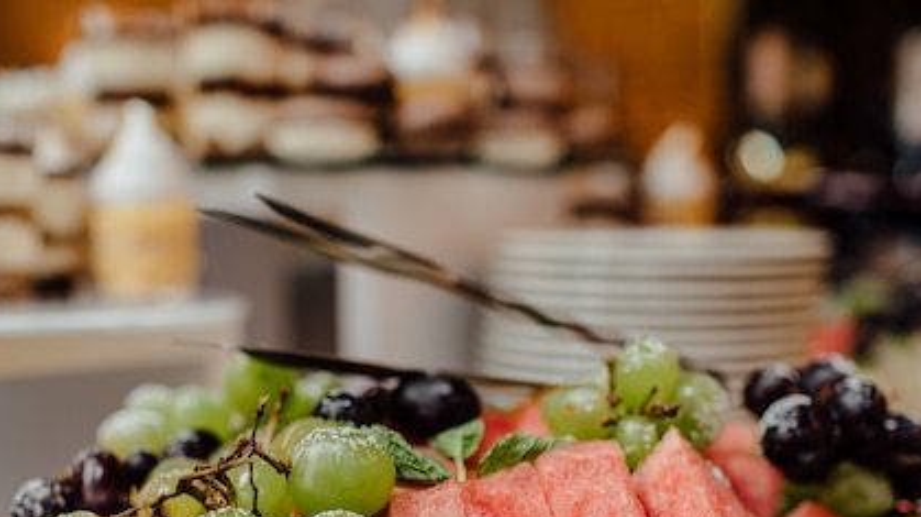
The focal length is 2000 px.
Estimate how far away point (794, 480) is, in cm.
69.8
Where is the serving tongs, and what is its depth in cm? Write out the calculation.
Pixel: (390, 260)
Edges: (201, 207), (618, 344)
Span in the image = √((618 − 201)² + (344 − 207)²) = 439 px
Real span ≈ 16.4 cm
Distance from the camera = focal length × real span / span in the image = 2000 × 16.4 / 439 = 74.7 cm
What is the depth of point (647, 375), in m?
0.68
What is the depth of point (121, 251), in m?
1.06
